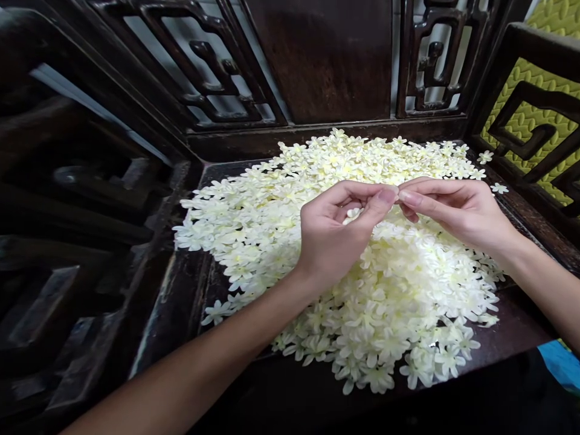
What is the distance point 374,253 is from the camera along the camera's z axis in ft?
0.672

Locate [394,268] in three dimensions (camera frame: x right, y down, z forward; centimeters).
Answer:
(9.2, 6.7, 17.2)

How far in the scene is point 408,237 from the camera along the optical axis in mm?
185

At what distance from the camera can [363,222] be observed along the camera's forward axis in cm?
15.0

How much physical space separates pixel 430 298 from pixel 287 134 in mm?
419

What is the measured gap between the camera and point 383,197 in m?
0.150

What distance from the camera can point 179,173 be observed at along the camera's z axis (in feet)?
1.465

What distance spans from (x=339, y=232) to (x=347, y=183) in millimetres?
55

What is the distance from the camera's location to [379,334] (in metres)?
0.165

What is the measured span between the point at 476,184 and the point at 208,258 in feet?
1.170

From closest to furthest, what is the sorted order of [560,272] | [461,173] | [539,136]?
[560,272] → [539,136] → [461,173]

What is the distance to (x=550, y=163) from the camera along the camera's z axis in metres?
0.156

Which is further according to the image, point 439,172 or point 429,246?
point 439,172

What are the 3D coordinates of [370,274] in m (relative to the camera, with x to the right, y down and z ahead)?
(0.074, 0.079, 0.192)

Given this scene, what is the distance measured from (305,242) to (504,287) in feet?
0.862

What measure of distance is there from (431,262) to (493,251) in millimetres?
63

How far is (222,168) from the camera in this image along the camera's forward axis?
47.8 centimetres

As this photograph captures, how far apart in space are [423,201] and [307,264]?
118mm

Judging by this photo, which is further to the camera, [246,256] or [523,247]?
[246,256]

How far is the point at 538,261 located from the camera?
10.1 cm

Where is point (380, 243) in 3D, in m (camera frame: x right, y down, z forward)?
(0.093, 0.040, 0.208)

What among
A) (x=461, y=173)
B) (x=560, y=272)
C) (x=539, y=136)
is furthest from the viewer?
(x=461, y=173)
